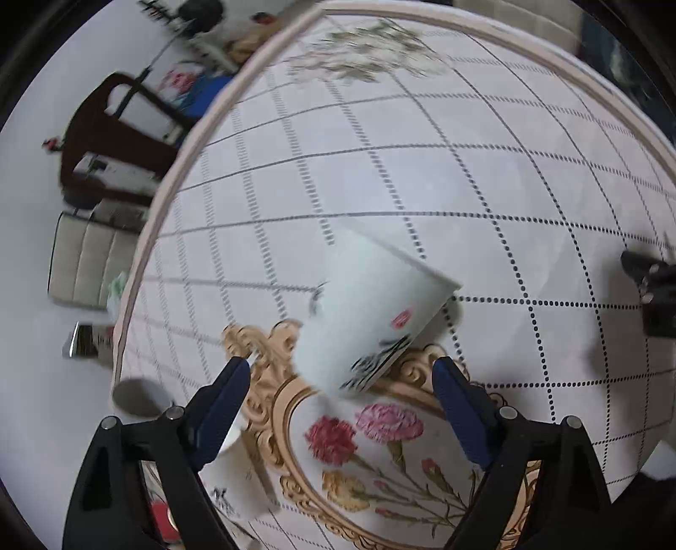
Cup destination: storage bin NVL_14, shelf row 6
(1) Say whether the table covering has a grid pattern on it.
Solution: Yes, the table covering has a grid pattern.
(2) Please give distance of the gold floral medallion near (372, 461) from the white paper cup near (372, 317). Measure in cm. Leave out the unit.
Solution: 13.2
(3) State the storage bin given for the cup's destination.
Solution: The cup's destination is storage bin NVL_14.
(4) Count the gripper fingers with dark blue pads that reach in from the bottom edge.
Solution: There are two gripper fingers with dark blue pads.
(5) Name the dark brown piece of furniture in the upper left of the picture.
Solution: A wooden chair
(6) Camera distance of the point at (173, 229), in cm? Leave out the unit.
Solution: 26.6
